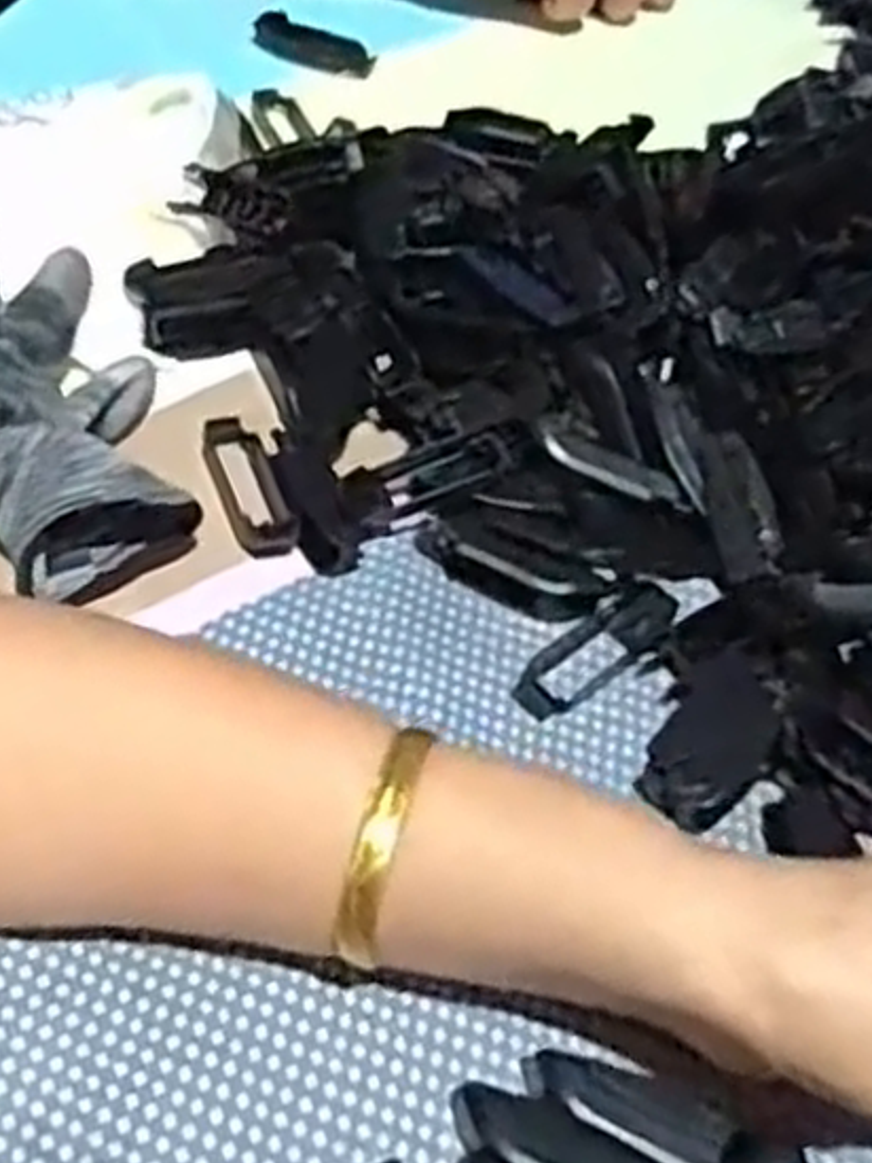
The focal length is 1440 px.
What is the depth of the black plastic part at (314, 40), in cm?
62.8
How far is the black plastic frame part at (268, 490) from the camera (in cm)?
44.1
